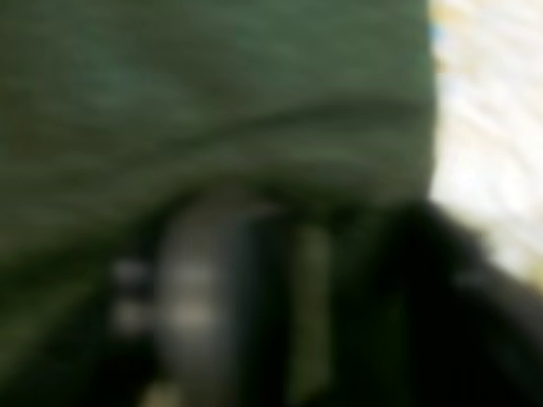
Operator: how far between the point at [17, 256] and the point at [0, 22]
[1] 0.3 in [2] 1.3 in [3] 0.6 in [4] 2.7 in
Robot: 2
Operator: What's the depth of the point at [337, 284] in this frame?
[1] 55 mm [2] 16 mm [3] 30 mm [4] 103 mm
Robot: 4
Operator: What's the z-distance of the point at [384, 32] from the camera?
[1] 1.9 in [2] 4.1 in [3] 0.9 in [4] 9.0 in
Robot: 2
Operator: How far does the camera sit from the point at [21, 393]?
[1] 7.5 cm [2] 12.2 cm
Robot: 1
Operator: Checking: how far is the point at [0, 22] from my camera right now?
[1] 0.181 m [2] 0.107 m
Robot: 2
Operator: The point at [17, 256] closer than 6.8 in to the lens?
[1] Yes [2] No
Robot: 1
